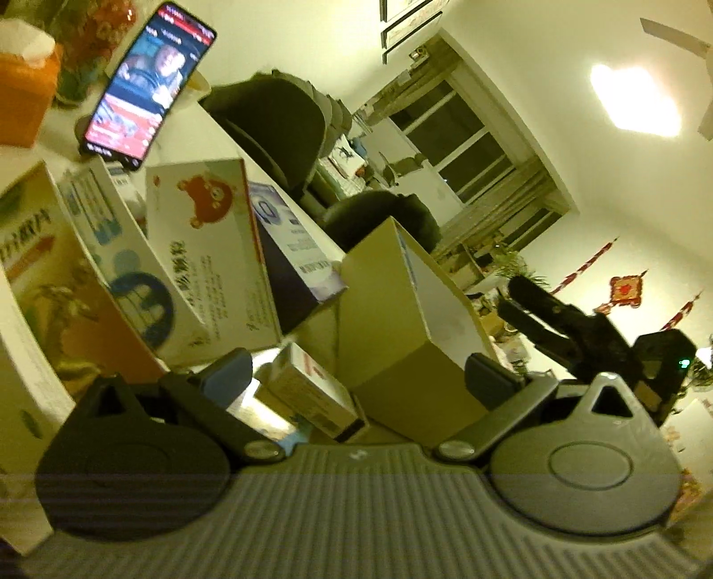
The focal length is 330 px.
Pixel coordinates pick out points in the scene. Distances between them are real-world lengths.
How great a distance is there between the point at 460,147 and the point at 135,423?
16.650ft

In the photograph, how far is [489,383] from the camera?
4.29 inches

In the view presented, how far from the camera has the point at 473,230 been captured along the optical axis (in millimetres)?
4761

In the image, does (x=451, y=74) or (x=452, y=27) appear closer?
(x=452, y=27)

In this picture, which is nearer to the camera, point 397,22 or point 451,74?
point 397,22

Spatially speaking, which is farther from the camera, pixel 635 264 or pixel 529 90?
pixel 529 90

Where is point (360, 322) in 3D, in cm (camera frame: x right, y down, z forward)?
(0.1, 5.3, 37.2)

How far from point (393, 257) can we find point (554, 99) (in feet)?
11.237

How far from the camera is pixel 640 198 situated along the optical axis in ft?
7.591

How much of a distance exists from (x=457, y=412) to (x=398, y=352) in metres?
0.106

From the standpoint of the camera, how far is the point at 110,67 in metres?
0.228

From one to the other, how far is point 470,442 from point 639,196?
360.0 cm

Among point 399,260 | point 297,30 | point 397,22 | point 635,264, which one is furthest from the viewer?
point 635,264

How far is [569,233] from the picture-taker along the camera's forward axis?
3.491 m

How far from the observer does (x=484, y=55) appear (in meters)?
2.937

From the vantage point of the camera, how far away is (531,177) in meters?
4.242

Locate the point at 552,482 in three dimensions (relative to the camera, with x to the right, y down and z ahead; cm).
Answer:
(3.5, 3.8, 4.4)

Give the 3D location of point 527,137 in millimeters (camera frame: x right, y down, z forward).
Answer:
(2067, -1687, 3461)

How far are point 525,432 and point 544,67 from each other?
347.5cm

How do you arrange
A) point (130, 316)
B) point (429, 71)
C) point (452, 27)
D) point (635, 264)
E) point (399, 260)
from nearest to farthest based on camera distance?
point (130, 316)
point (399, 260)
point (635, 264)
point (452, 27)
point (429, 71)

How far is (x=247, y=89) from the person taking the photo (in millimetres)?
982

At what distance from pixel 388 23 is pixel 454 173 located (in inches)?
129.27

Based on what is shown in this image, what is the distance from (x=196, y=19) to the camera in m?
0.208
